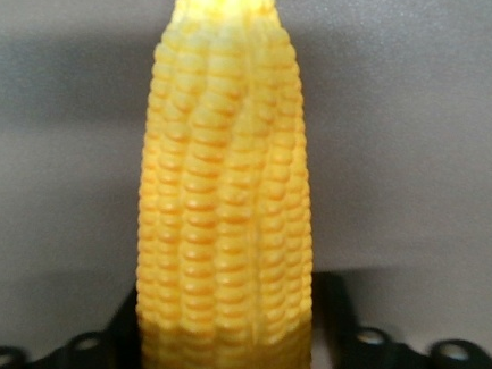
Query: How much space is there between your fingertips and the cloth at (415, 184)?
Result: I don't see any cloth in this image.
